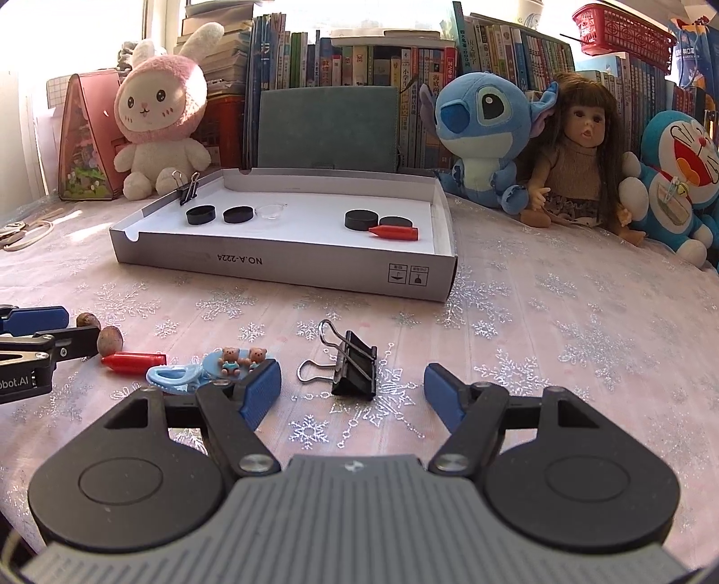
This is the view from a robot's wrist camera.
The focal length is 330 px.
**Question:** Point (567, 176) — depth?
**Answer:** 37.9cm

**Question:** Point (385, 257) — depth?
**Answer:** 21.4cm

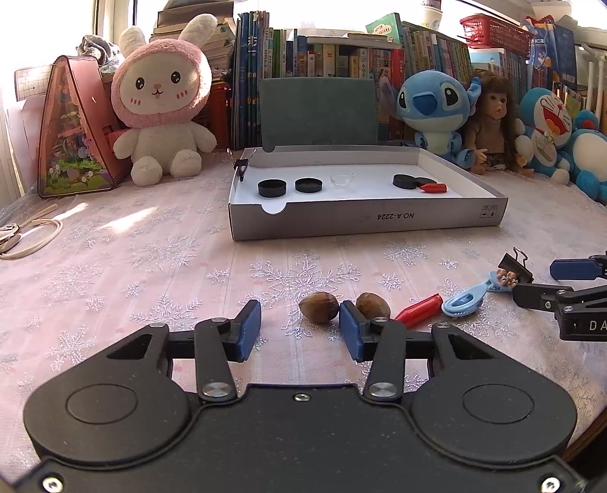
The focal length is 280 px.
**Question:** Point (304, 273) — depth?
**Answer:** 20.9cm

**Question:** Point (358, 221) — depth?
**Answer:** 24.7cm

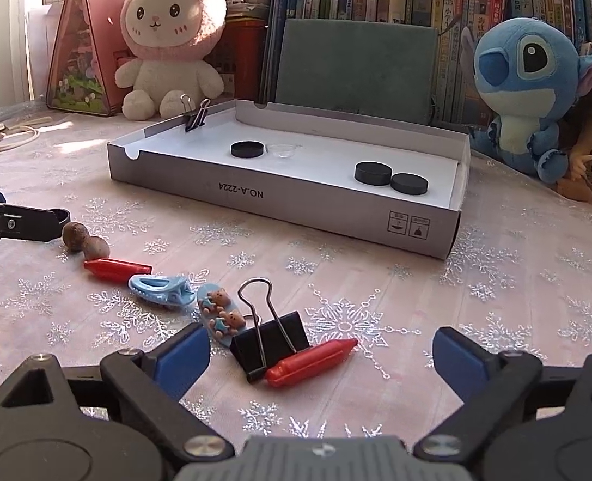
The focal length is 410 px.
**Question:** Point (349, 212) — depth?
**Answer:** 26.2cm

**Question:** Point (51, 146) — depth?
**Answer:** 43.8cm

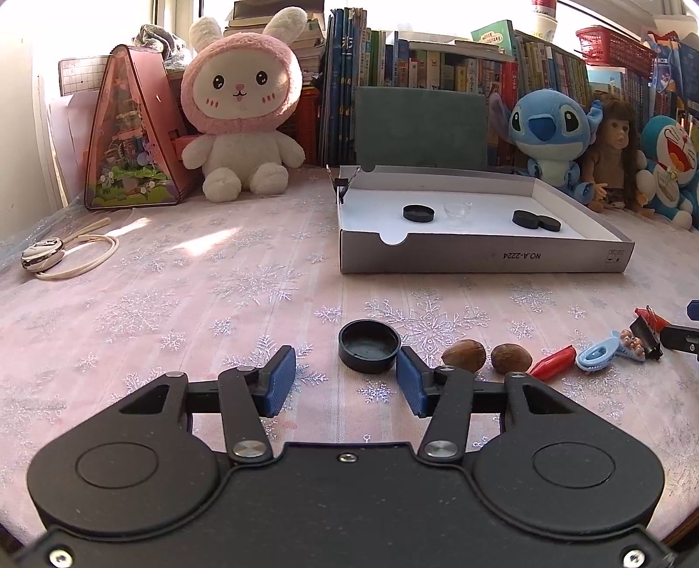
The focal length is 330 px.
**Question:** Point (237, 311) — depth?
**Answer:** 20.3cm

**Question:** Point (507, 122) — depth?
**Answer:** 48.3cm

